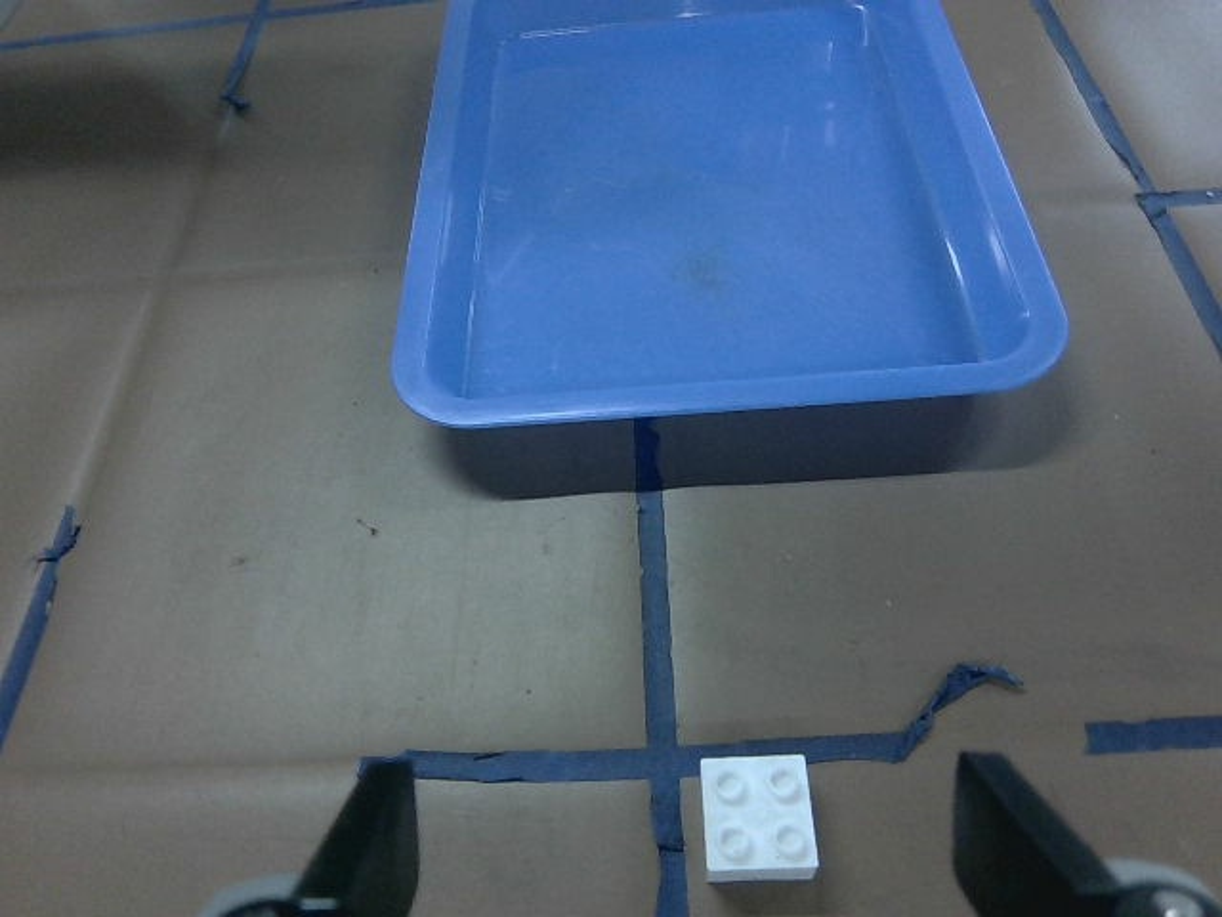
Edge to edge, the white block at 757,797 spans 3cm.
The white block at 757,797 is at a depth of 26cm.
